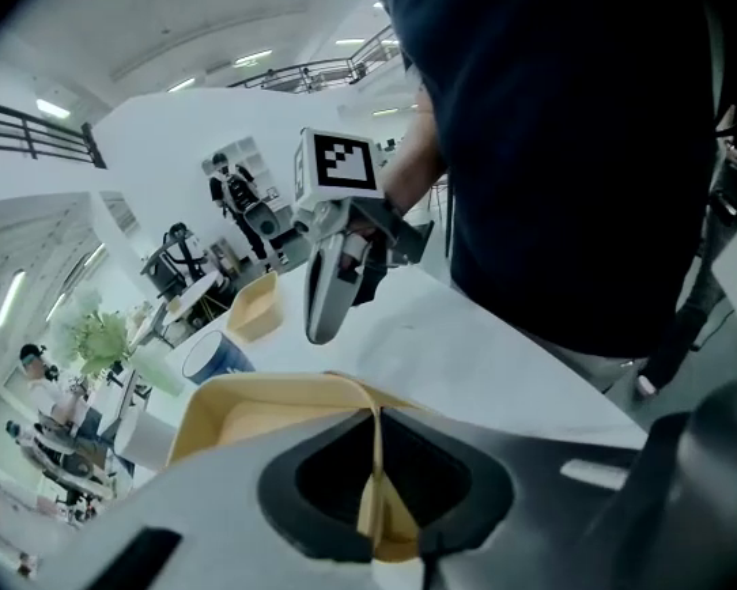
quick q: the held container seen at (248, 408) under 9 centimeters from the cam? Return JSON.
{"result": false}
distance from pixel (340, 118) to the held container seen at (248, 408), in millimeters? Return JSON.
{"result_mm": 4584}
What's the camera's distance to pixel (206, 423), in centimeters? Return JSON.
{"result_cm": 13.3}
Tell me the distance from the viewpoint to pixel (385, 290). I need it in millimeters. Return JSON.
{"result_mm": 349}
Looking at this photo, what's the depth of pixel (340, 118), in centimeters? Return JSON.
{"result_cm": 319.4}
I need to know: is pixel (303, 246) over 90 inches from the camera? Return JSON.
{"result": true}
